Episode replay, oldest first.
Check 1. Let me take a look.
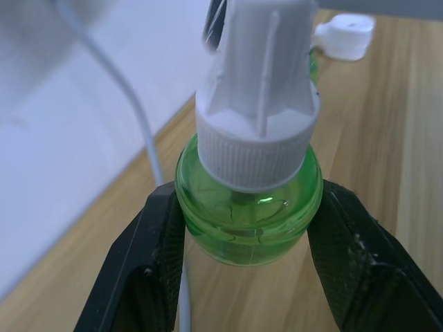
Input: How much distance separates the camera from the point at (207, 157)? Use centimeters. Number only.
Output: 6.1
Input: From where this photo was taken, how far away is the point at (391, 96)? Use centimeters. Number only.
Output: 33.0
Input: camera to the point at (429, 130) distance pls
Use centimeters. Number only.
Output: 28.5
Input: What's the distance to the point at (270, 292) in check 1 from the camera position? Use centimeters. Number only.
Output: 18.7
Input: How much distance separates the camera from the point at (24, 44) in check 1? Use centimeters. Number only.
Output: 15.2
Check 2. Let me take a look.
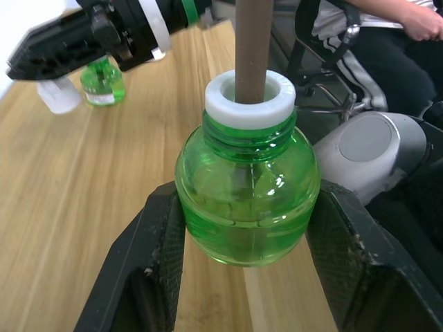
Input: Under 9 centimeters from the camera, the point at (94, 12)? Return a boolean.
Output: false
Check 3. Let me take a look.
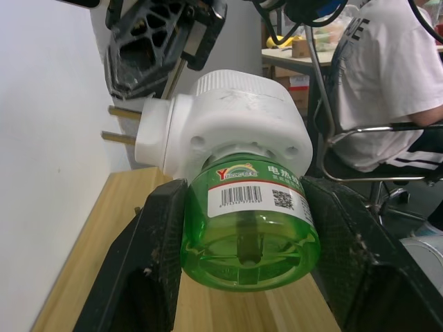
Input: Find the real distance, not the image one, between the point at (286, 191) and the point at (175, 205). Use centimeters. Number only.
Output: 3.1
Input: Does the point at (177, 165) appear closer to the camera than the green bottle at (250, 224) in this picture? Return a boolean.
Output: false
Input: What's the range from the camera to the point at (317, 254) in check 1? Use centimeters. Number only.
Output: 7.9
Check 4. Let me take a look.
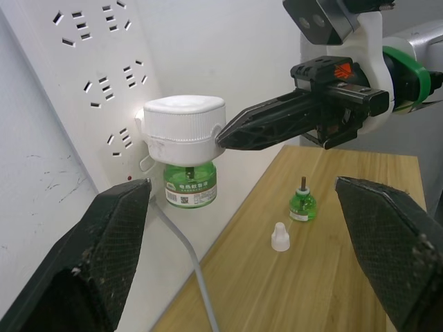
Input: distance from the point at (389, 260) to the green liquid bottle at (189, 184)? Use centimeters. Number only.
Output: 15.2
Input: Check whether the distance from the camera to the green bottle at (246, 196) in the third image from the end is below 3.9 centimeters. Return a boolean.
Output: false
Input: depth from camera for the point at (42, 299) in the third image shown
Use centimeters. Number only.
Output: 31.4
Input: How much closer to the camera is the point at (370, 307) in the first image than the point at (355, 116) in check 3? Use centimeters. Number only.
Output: 85.3
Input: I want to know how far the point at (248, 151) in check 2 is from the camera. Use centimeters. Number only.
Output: 6.6
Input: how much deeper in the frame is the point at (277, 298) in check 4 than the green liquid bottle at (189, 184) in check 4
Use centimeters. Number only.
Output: 13.4
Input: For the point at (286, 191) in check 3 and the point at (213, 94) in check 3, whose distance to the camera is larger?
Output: point at (213, 94) in check 3
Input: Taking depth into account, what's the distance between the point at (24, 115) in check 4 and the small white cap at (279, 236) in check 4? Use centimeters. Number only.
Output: 33.9
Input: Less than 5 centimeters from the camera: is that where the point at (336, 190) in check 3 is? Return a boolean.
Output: false
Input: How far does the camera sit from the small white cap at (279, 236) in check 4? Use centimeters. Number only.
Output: 39.9
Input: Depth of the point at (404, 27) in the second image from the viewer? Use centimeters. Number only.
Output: 83.8
